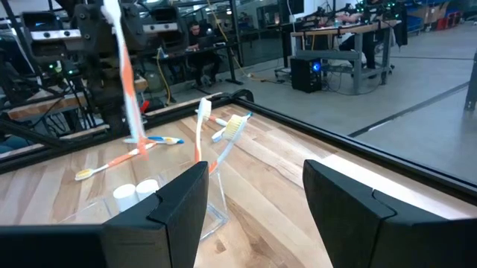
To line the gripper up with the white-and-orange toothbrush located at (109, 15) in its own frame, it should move 14.5 centimeters to the left and 8.3 centimeters up.
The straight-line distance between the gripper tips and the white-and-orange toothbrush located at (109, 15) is 24.9 centimeters.
